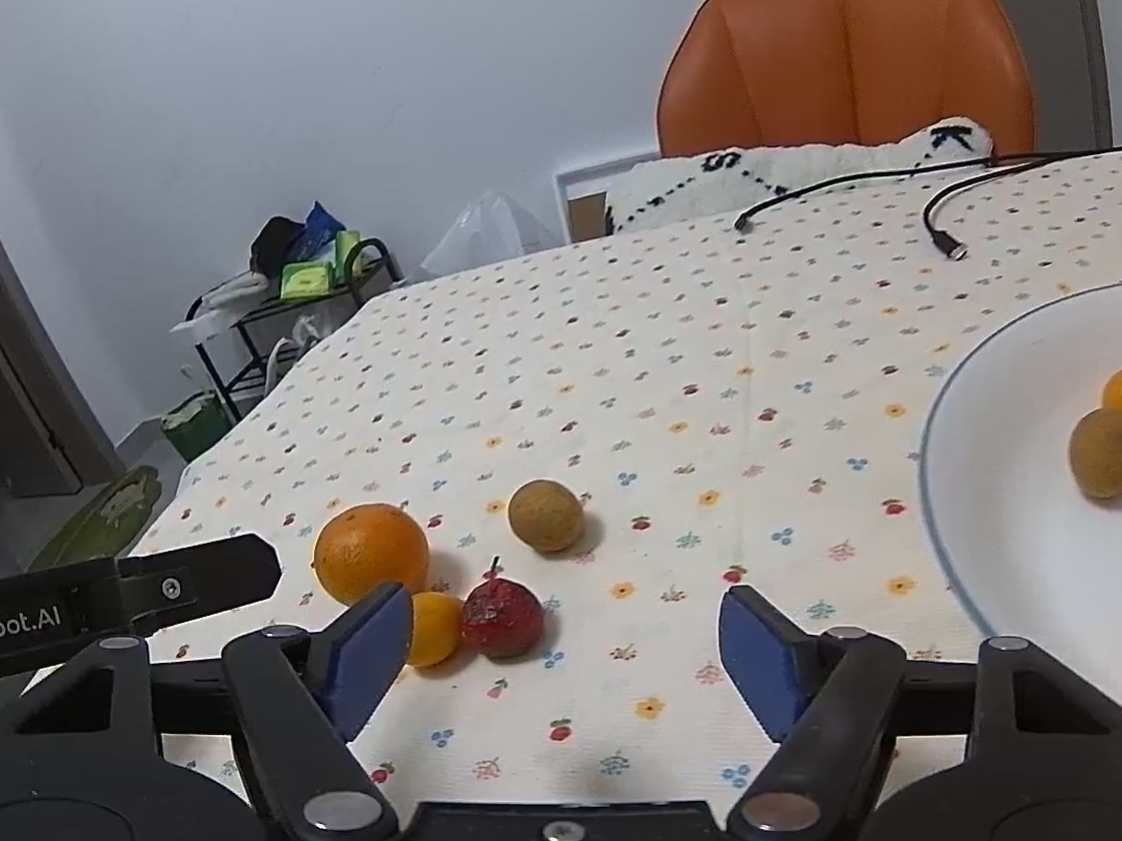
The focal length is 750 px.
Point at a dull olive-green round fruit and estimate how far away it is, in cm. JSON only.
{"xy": [1106, 449], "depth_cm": 17.7}
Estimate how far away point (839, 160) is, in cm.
76.0
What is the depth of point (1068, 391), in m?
0.210
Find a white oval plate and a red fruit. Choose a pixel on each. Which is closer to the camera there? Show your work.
White oval plate: pixel (1040, 562), depth ≈ 17.7 cm
Red fruit: pixel (500, 621), depth ≈ 22.3 cm
Comparison: 17.7 < 22.3
Closer: white oval plate
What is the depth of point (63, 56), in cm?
178.7
